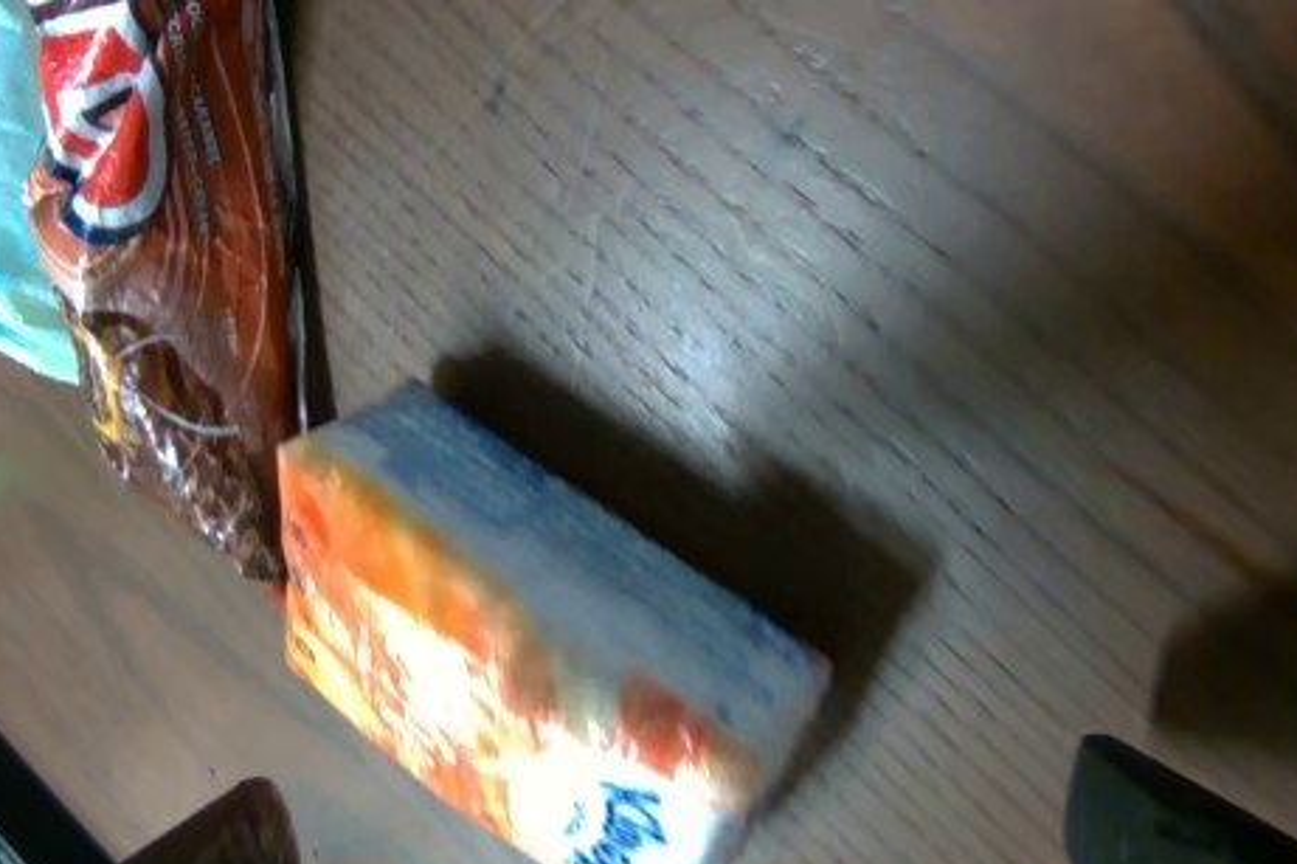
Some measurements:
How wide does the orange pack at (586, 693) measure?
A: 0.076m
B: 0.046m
B
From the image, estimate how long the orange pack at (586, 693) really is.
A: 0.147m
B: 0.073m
B
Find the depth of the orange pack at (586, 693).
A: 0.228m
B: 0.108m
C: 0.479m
B
